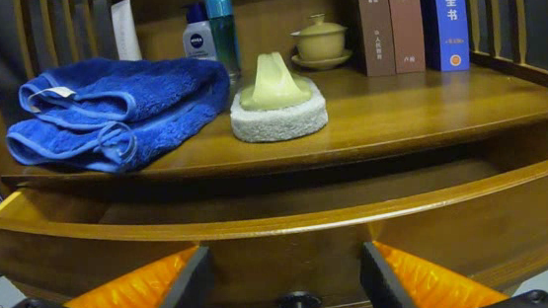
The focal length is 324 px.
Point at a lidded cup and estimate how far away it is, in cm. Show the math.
Pixel: (321, 41)
Edges: (294, 42), (344, 42)
Span in the image = 344 - 294 = 50 px
Real span ≈ 6.8 cm
Distance = focal length × real span / span in the image = 324 × 6.8 / 50 = 44.1 cm
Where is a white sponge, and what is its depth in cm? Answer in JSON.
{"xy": [278, 118], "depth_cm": 21.8}
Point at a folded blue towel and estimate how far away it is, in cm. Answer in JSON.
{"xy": [114, 112], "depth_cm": 22.1}
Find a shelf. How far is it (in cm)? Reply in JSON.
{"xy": [395, 122], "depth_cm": 22.4}
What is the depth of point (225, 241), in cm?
12.7
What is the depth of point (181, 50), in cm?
51.1
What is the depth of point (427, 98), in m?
0.26
